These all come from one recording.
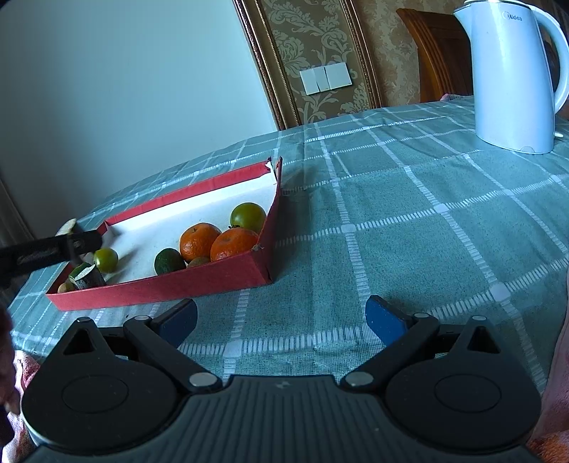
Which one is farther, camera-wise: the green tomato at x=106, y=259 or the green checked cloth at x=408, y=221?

the green tomato

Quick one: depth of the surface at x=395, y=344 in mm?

70 mm

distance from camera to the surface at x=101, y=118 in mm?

755 mm

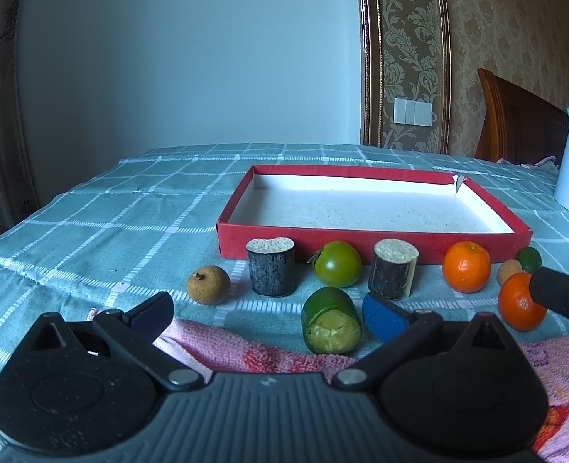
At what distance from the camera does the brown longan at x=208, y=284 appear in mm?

182 mm

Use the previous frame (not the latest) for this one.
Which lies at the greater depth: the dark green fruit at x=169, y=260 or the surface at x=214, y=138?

the surface at x=214, y=138

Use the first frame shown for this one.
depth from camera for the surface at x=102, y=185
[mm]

876 mm

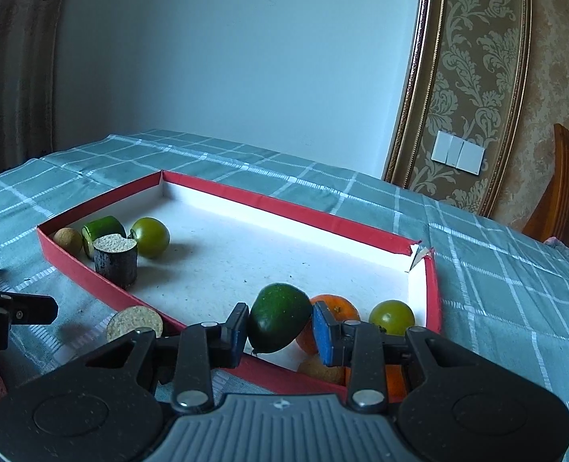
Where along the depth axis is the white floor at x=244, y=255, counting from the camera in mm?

274 mm

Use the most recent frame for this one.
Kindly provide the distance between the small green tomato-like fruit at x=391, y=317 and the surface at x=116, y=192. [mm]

290 mm

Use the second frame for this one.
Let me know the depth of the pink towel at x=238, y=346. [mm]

134 mm

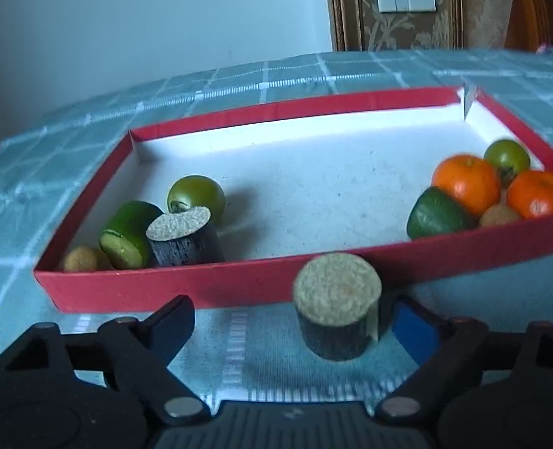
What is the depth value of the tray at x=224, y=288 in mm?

166 mm

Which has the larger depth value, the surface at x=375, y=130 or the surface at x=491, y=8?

the surface at x=491, y=8

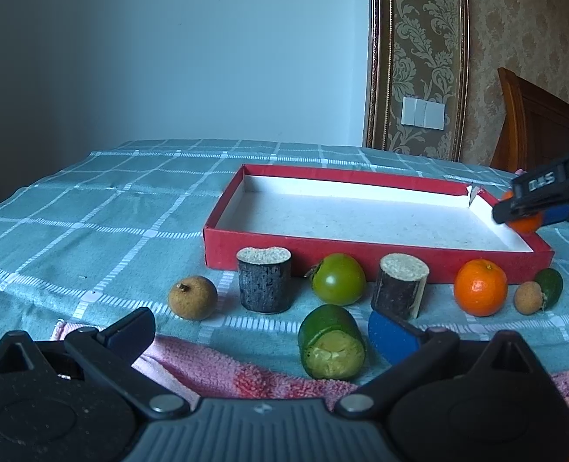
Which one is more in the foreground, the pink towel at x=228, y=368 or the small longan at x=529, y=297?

the pink towel

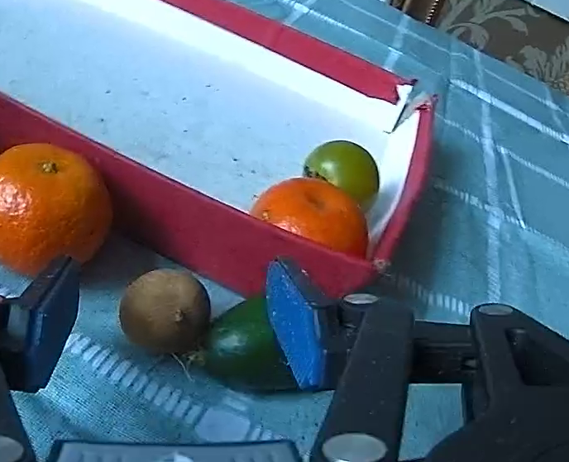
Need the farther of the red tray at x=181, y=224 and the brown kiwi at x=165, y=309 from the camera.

the red tray

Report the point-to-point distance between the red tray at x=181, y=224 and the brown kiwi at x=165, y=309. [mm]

41 mm

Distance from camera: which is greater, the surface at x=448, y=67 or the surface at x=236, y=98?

the surface at x=448, y=67

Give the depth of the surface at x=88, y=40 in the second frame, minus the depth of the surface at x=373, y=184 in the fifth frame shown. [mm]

241 mm

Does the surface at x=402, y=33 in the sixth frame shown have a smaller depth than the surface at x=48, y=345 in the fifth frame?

no

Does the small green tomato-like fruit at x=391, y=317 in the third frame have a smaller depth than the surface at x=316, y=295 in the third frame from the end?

no

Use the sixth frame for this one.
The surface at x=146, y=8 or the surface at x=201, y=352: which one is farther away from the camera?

the surface at x=146, y=8

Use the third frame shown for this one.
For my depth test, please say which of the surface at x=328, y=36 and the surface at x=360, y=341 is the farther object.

the surface at x=328, y=36

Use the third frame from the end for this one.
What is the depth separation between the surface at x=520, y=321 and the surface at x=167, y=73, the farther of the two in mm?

663 mm

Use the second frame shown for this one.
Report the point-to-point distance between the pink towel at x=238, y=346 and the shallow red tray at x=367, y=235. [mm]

133 mm

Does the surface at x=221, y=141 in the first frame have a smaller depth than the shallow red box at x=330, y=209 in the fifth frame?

no

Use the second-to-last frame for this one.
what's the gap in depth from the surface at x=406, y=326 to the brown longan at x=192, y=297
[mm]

68 mm

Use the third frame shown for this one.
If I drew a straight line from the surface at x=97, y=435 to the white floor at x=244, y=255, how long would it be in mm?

238 mm

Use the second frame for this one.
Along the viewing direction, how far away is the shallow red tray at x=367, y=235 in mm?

218 mm

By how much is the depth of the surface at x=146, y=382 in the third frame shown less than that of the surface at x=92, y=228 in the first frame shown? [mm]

454 mm

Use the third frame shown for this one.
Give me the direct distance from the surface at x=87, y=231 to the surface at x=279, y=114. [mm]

736 mm

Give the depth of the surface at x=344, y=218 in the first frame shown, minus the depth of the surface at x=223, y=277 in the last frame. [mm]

35 mm

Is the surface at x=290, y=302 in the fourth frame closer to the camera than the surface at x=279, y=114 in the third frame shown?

yes

